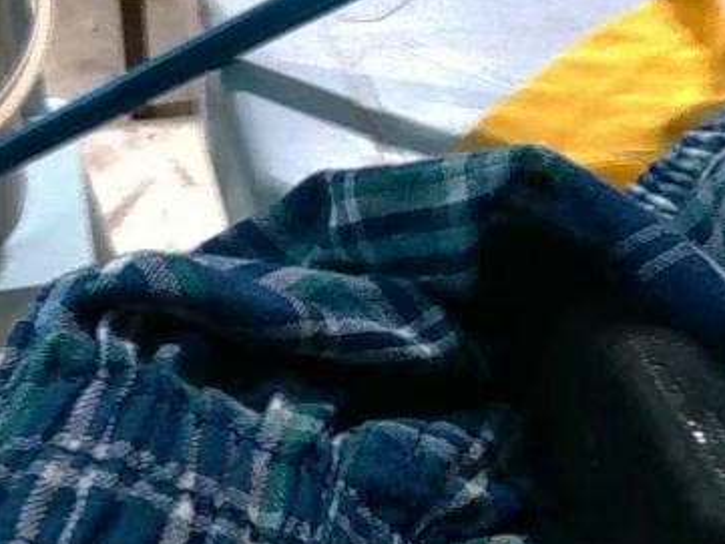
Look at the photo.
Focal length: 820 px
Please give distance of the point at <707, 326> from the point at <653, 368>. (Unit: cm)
0.8
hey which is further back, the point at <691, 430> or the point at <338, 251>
point at <338, 251>
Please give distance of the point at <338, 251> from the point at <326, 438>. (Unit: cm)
2.3
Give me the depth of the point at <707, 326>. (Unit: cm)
7.6
